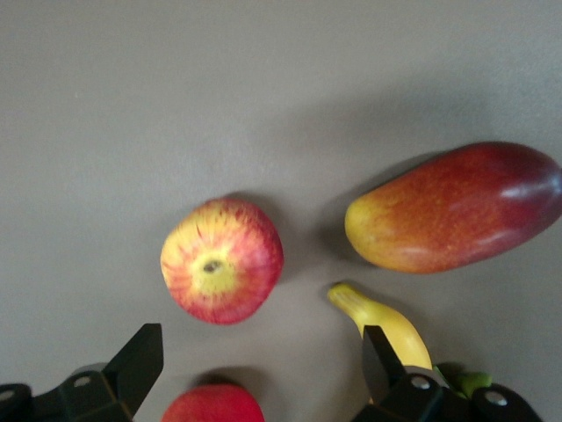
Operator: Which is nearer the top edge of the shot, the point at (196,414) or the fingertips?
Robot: The fingertips
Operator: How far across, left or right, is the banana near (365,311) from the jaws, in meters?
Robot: Right by 0.066 m
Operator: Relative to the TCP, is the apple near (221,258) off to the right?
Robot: No
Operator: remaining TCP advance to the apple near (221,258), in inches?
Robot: 1.1 in
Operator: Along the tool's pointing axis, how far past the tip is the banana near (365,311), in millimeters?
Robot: 65 mm
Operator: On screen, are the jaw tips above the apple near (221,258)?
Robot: No
